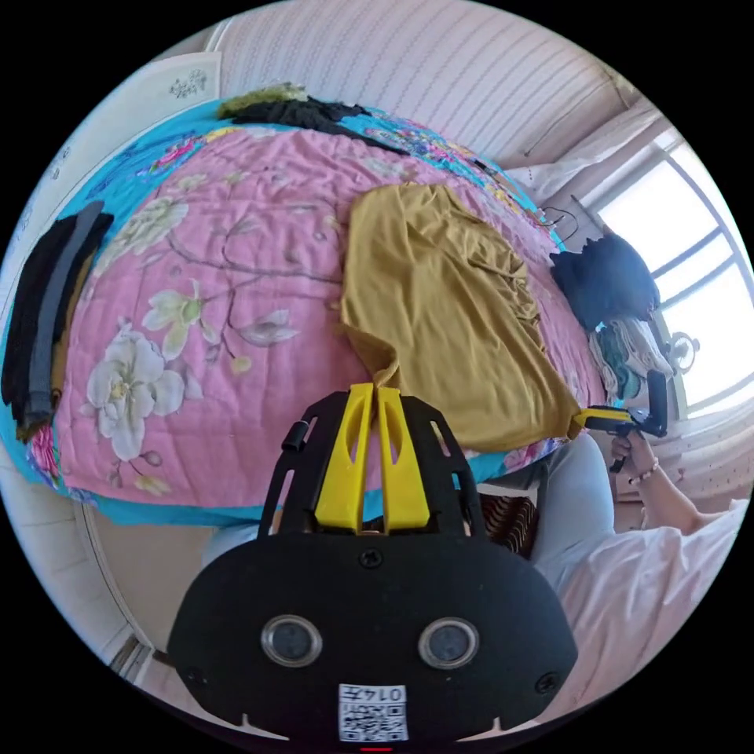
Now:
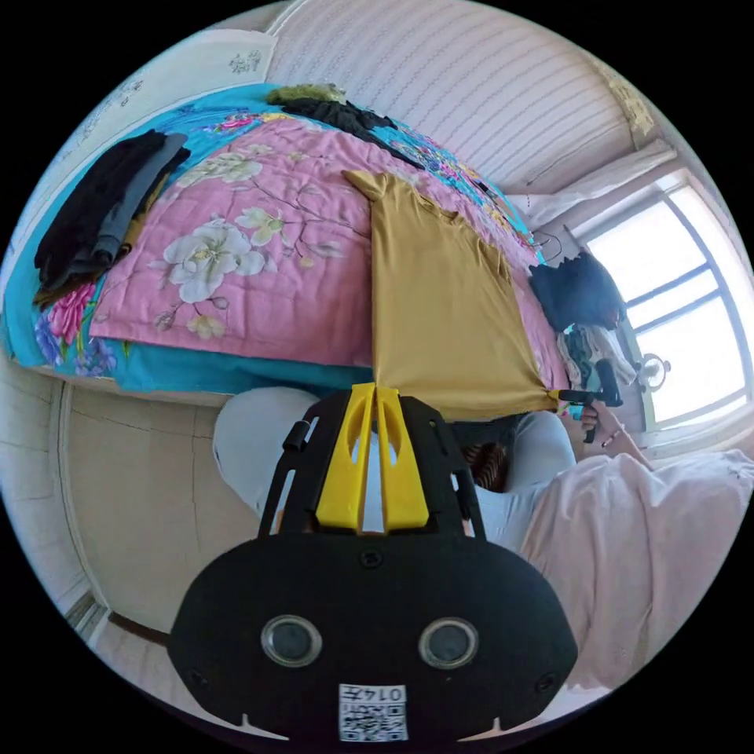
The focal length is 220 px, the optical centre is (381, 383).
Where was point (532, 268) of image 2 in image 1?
[553, 256]
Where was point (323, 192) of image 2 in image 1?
[263, 223]
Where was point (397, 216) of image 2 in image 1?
[376, 232]
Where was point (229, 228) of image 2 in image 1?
[137, 340]
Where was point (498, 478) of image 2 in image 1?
[527, 541]
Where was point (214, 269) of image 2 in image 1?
[133, 413]
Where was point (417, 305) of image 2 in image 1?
[418, 383]
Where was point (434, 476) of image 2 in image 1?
on the gripper
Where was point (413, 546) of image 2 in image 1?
on the gripper
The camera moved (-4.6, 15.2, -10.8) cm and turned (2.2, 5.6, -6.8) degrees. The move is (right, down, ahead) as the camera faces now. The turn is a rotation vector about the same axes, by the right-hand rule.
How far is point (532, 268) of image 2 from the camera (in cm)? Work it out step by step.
Same point in image 1: (553, 256)
Lens distortion: too large to triangulate
Depth by eye ≈ 82.6 cm
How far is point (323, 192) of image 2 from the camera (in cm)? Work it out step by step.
Same point in image 1: (263, 223)
Lens distortion: too large to triangulate
Depth by eye ≈ 34.2 cm
